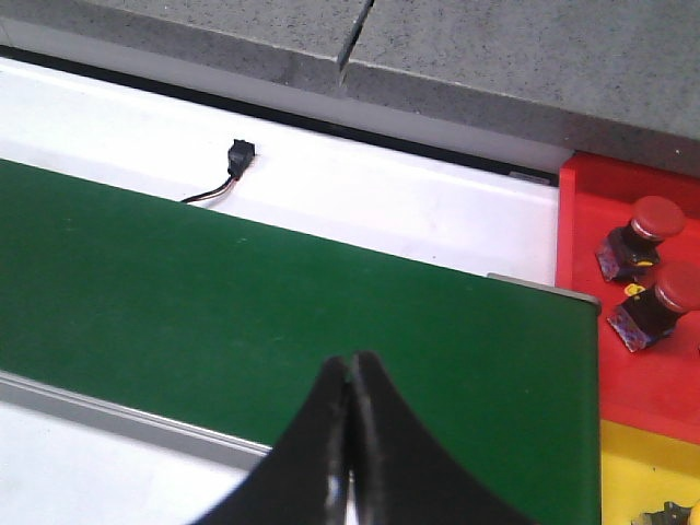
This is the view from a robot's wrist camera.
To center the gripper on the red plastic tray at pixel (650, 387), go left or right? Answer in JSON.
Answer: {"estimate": "right"}
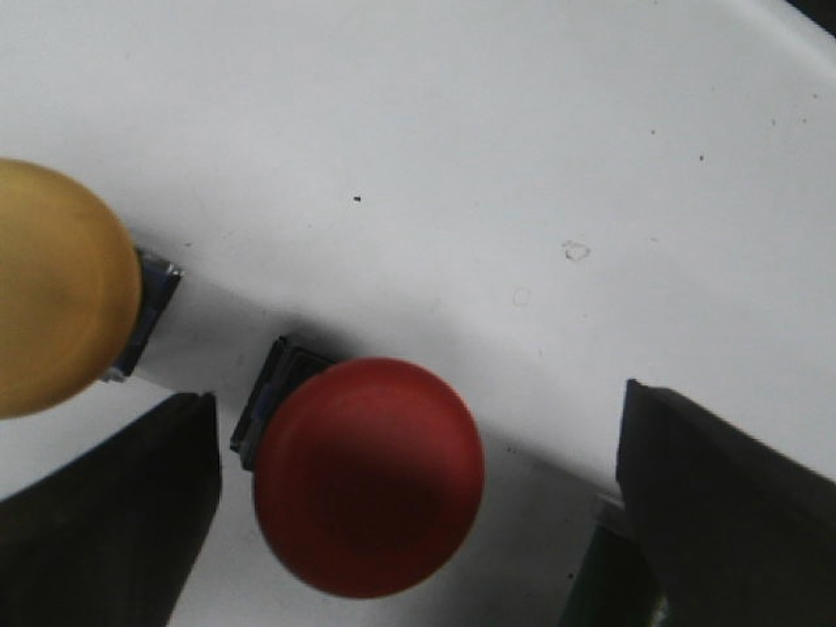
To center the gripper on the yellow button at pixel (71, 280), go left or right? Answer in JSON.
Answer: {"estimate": "left"}
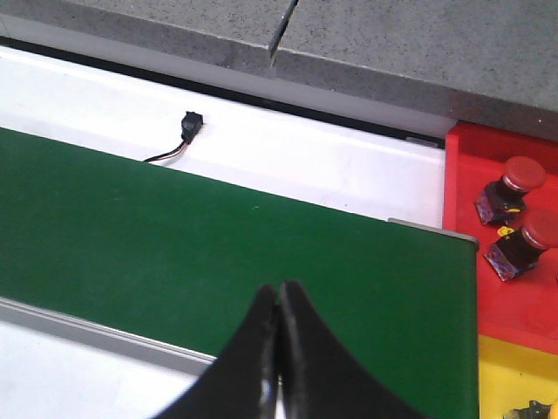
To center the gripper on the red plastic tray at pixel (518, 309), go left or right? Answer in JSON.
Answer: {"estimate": "right"}
